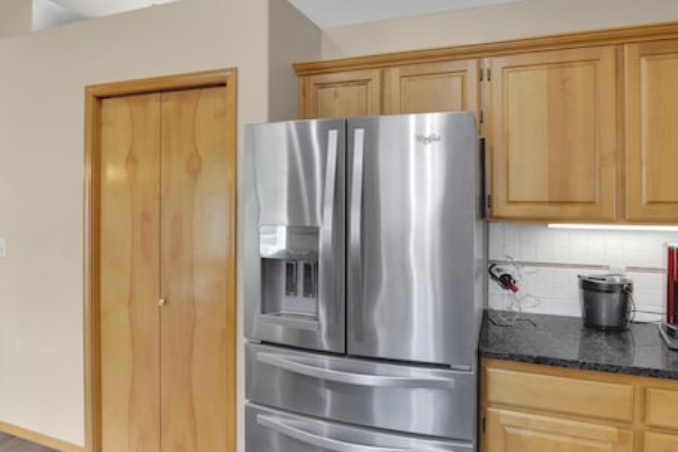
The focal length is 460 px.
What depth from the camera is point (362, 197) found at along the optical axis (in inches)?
69.6

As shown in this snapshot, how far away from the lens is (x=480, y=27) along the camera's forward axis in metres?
2.58

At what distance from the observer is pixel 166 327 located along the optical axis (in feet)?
8.26

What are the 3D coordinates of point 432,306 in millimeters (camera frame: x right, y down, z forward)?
(343, 292, 1720)

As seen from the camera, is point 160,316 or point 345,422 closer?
point 345,422

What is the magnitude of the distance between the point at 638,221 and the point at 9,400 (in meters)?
3.69

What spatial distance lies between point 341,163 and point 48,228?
203cm

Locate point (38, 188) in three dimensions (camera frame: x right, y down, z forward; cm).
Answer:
(-184, -23, 278)

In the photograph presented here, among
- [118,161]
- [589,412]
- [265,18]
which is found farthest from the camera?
[118,161]

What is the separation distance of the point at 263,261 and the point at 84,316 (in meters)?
1.38

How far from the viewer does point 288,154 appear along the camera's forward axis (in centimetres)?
187

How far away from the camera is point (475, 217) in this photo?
169 centimetres

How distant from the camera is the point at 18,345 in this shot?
2.92m

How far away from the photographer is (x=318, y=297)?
73.4 inches

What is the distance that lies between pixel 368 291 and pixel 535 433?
818 millimetres

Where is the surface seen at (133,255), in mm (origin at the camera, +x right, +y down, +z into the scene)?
(-1158, 163, 2590)

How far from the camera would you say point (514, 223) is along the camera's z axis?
2.36 meters

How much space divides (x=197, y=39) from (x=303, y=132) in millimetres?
954

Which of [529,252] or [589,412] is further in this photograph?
[529,252]

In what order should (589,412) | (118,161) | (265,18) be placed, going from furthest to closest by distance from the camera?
(118,161) > (265,18) > (589,412)

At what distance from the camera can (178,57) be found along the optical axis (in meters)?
2.36

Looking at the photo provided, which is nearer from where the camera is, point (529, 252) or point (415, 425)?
point (415, 425)

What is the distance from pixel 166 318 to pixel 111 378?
555 mm
